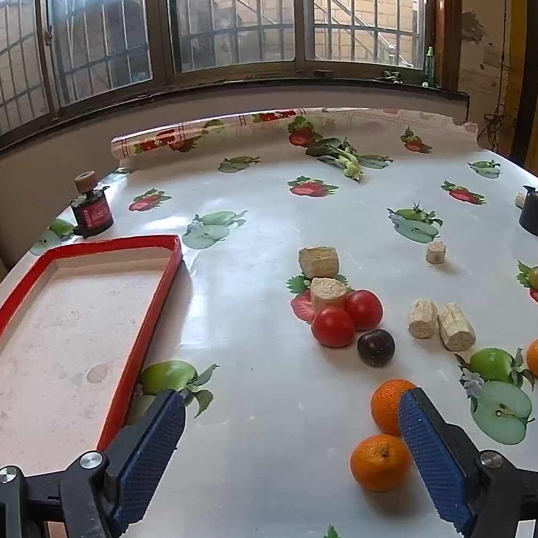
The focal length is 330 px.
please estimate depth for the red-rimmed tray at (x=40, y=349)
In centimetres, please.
about 25.8 centimetres
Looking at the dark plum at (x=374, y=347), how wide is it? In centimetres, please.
about 2.9 centimetres
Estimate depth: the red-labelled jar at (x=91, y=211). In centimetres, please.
about 40.5 centimetres
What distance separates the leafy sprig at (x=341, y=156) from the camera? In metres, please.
about 0.560 metres
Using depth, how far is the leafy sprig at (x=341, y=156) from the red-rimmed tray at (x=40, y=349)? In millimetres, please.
about 559 millimetres
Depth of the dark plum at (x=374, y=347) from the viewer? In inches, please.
about 9.2 inches
